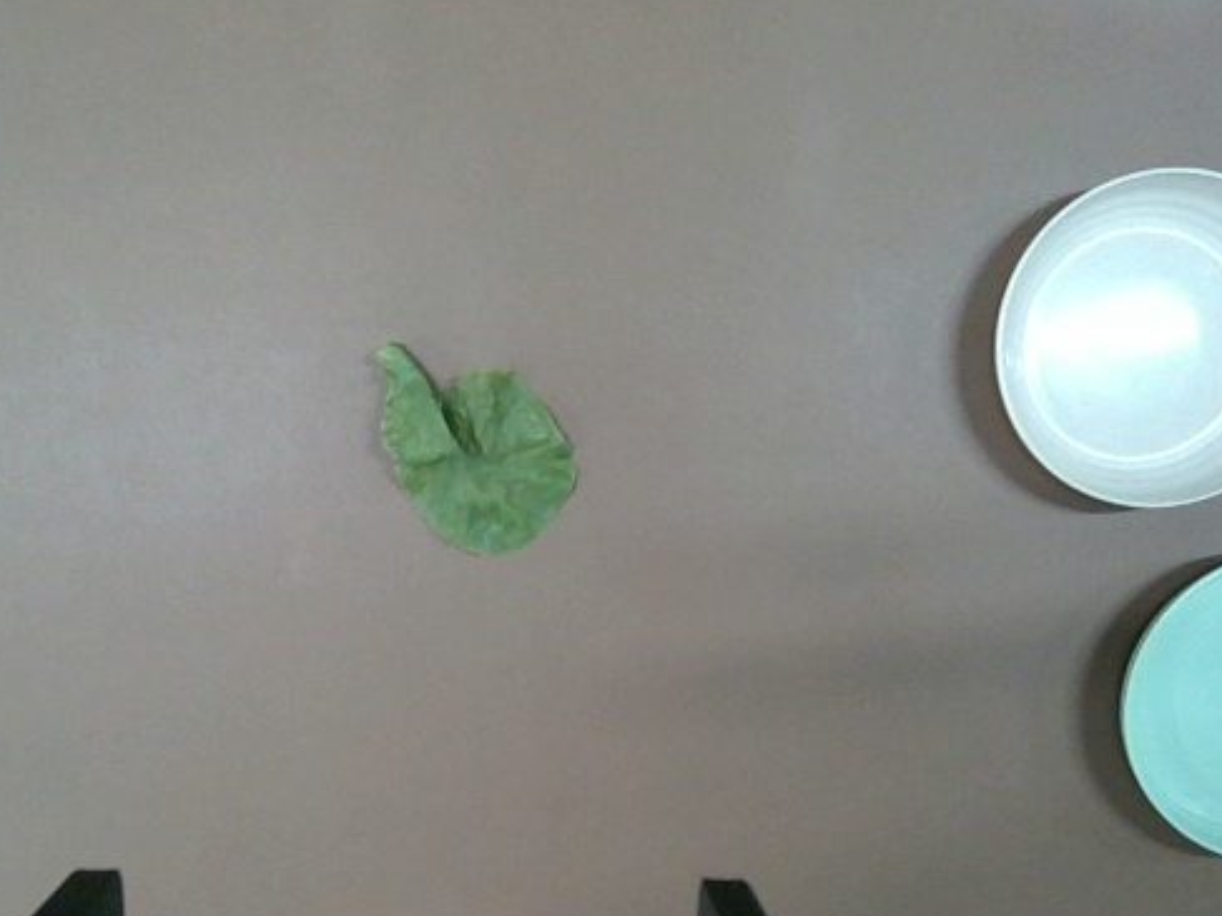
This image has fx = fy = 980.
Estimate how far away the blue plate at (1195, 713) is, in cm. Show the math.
True size ≈ 16.2 cm
Edges: (1195, 583), (1195, 841)
Size in pixels = 841 − 583 = 258 px
Distance from the camera = focal length × true size ÷ size in pixels = 980 × 16.2 ÷ 258 = 61.5 cm
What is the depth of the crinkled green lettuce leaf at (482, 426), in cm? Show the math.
True size ≈ 9.9 cm
Edges: (399, 482), (531, 394)
Size in pixels = √((531 − 399)² + (482 − 394)²) = 159 px
Distance from the camera = focal length × true size ÷ size in pixels = 980 × 9.9 ÷ 159 = 61.0 cm
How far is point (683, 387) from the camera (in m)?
0.606
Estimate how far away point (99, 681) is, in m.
0.631
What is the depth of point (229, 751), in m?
0.634
